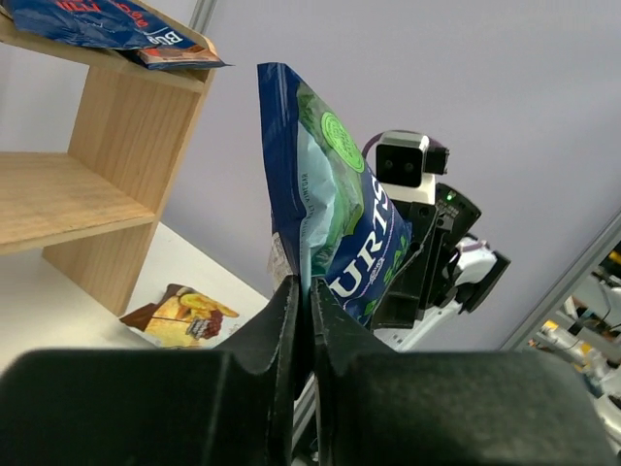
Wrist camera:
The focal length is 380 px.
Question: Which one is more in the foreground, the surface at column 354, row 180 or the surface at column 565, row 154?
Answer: The surface at column 354, row 180

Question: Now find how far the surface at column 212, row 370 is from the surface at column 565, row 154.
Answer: Roughly 34.4 inches

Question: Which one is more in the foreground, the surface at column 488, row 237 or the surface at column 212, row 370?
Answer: The surface at column 212, row 370

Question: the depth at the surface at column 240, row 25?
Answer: Roughly 35.5 inches

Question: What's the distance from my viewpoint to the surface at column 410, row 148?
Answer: Roughly 12.3 inches

